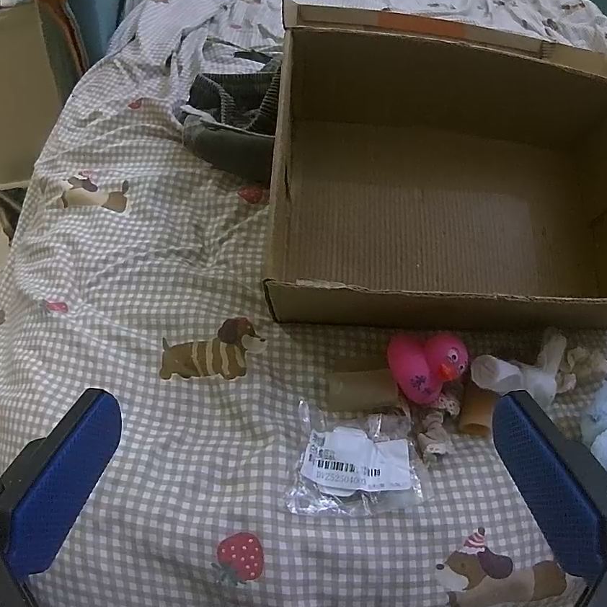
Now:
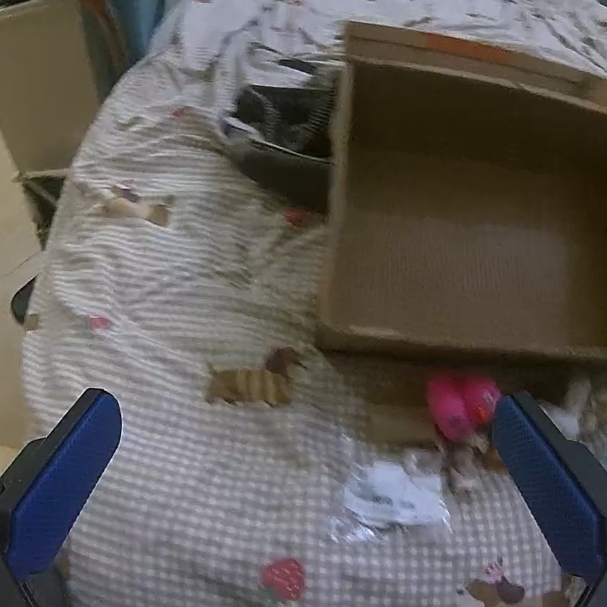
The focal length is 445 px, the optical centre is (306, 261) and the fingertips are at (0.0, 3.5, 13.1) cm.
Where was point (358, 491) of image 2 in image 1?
[317, 459]
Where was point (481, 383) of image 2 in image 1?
[445, 342]
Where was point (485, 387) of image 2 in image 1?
[450, 346]
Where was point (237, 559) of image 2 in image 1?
[191, 536]
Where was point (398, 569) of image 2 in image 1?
[367, 543]
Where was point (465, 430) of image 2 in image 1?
[430, 391]
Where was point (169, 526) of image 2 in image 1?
[121, 503]
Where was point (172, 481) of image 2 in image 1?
[124, 456]
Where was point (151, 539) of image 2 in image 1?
[102, 517]
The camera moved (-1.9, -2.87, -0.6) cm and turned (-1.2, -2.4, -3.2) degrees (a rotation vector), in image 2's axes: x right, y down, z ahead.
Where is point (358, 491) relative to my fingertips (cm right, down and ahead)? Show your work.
Same point in image 1: (317, 459)
Lens distortion: too large to triangulate
Estimated depth ≈ 21.9 cm
Right of the camera ≈ 2.8 cm
Down from the camera ≈ 12.6 cm
Offset = (right, down, depth) − fingertips = (2.8, 12.6, 21.9) − (0.0, 3.5, 13.1) = (2.8, 9.1, 8.8) cm
Between the fingers? no
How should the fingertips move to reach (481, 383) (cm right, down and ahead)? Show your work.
Same point in image 1: (445, 342)
Lens distortion: too large to triangulate
Estimated depth ≈ 24.8 cm
Right of the camera ≈ 10.6 cm
Down from the camera ≈ 7.4 cm
Offset = (right, down, depth) − fingertips = (10.6, 7.4, 24.8) − (0.0, 3.5, 13.1) = (10.6, 3.9, 11.7) cm
Between the fingers? no
